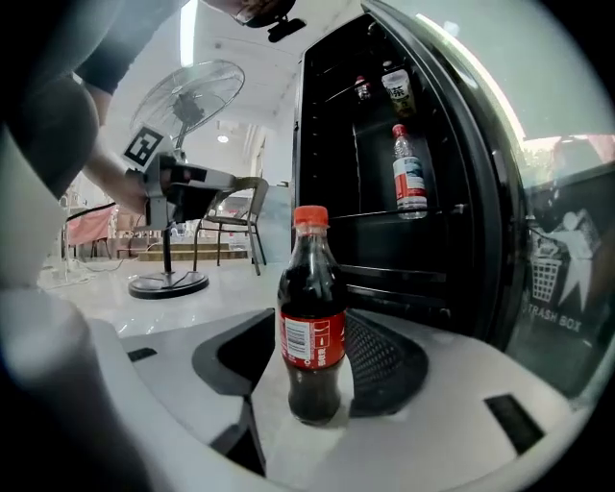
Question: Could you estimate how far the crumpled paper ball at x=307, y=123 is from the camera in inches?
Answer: I don't see any crumpled paper ball in this image.

Question: Say the depth of the point at x=302, y=108. Use inches.
Answer: 13.7in

Question: Give the pixel coordinates of the fridge.
Answer: x=327, y=124

Question: How far do you reckon the point at x=231, y=304 is from the point at x=288, y=201 in inches?
Answer: 52.3in

